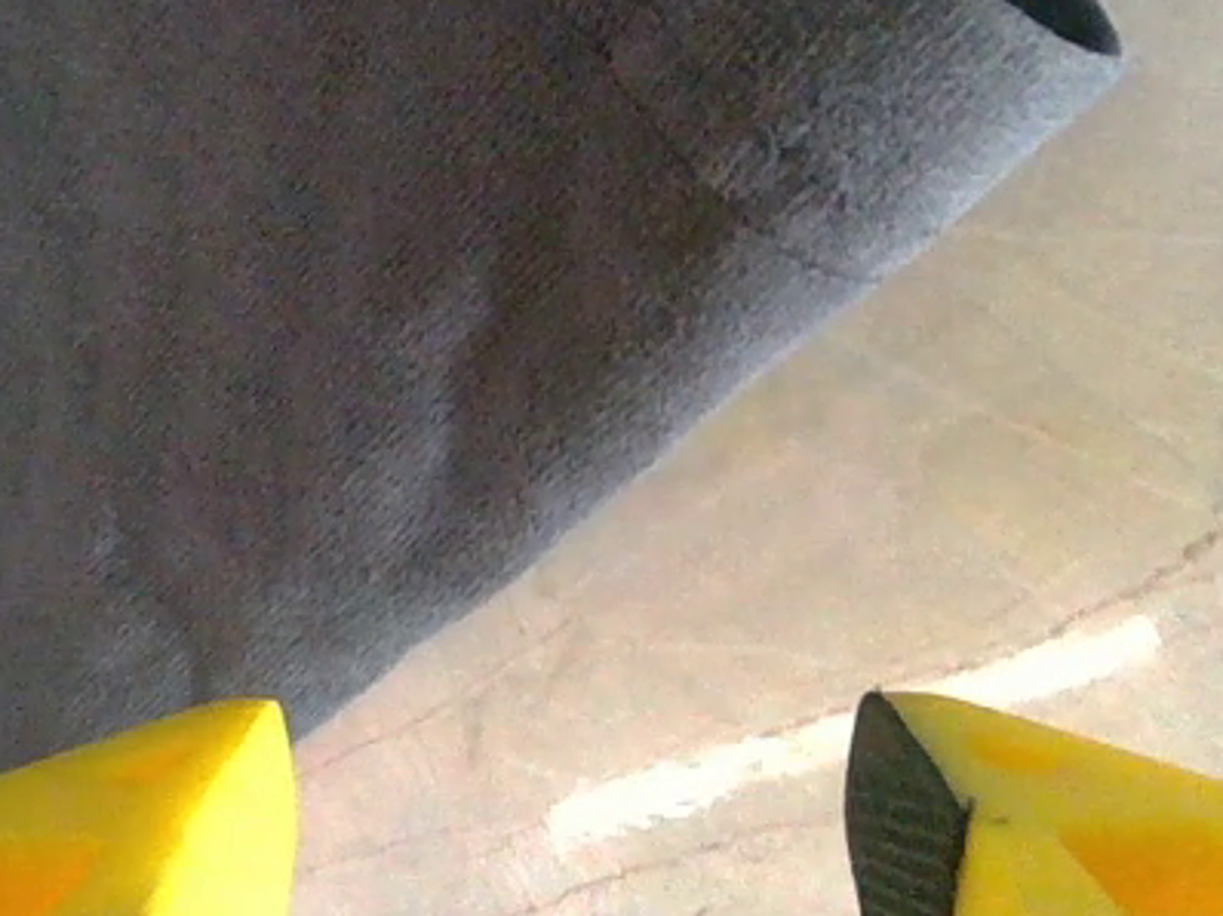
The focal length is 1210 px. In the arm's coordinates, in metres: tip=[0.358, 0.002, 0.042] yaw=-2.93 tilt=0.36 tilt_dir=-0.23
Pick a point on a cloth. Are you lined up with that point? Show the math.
Cloth: at (247, 63)
Where the gripper would land: (668, 564)
Gap right in the picture ≈ -0.041 m
Gap up in the picture ≈ 0.050 m
Picture right, in the arm's axes = (cos(yaw), sin(yaw)) = (cos(-2.93), sin(-2.93)) = (-0.978, -0.210)
Picture up, in the arm's axes = (-sin(yaw), cos(yaw)) = (0.210, -0.978)
Move = gap right × picture right + gap up × picture up = -0.041 × (-0.978, -0.210) + 0.050 × (0.210, -0.978) = (0.051, -0.040) m
Goal = tip + move = (0.358, 0.002) + (0.051, -0.040) = (0.409, -0.038) m
Distance to move = √(0.051² + (-0.040)²) = 0.065 m
Lined up (within 0.02 m)? 0.065 ≥ 0.02, so no
